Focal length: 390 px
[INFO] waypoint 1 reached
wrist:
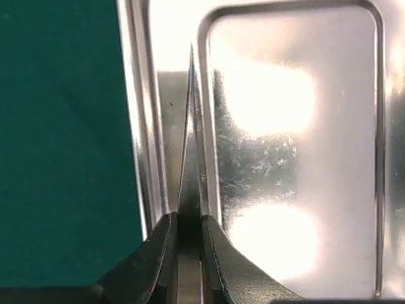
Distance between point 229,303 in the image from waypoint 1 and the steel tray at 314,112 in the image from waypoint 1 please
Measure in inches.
Approximately 6.3 in
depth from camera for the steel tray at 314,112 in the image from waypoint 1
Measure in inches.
Approximately 8.1 in
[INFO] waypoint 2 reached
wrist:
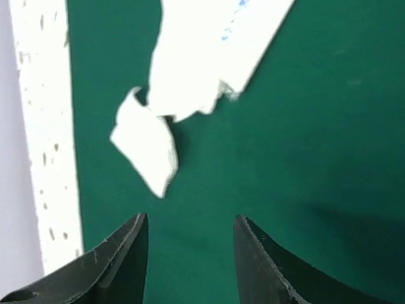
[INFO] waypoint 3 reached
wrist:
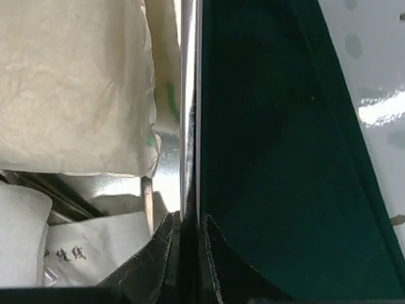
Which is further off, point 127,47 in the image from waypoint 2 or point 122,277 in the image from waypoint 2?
Point 127,47 in the image from waypoint 2
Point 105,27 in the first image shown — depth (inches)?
Approximately 7.7 in
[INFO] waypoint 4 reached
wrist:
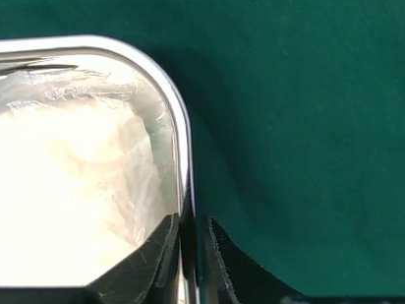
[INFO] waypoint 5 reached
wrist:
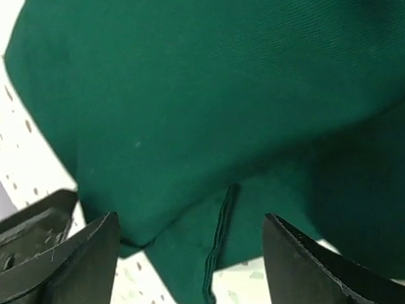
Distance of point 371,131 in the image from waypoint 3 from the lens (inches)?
Approximately 7.6 in
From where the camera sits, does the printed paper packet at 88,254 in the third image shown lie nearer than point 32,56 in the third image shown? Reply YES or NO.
NO
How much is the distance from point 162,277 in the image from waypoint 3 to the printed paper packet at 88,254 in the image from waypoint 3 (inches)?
Approximately 3.0 in
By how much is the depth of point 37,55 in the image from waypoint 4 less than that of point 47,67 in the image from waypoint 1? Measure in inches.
2.4 in
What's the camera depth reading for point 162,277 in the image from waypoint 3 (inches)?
Approximately 3.3 in
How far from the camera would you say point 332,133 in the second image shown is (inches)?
Approximately 5.7 in
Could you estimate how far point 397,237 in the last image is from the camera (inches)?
Approximately 5.0 in
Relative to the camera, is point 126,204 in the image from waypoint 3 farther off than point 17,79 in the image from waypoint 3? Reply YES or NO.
YES
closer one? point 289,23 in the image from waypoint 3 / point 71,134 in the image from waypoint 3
Point 71,134 in the image from waypoint 3
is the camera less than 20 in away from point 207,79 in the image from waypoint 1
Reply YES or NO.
YES
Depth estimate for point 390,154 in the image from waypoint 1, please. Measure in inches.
Approximately 8.3 in
